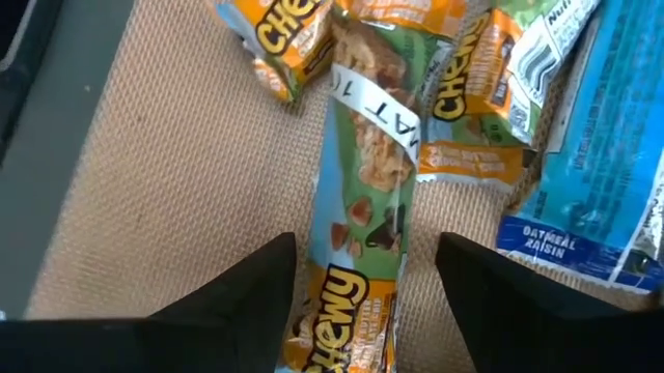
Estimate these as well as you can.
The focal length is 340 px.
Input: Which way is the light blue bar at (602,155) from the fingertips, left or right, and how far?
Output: 6.3 centimetres to the right
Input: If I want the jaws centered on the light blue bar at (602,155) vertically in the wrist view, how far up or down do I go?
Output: 3.2 centimetres up
